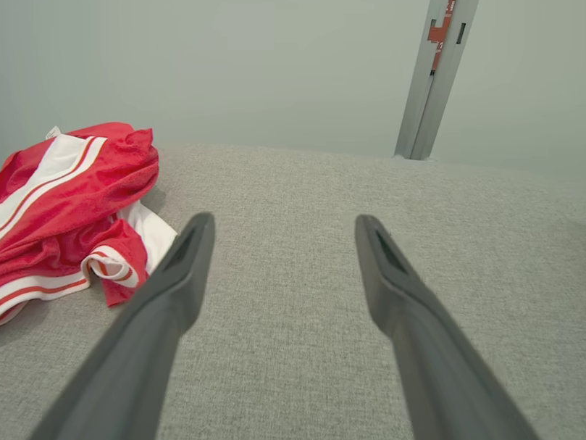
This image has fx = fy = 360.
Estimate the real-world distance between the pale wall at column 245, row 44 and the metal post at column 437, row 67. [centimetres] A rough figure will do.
36
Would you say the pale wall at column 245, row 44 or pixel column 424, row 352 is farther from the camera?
pale wall at column 245, row 44
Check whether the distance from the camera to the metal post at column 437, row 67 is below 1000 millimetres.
Yes
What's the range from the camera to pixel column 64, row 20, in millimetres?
628
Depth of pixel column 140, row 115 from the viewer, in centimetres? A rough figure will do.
73
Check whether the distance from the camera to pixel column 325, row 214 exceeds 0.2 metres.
Yes
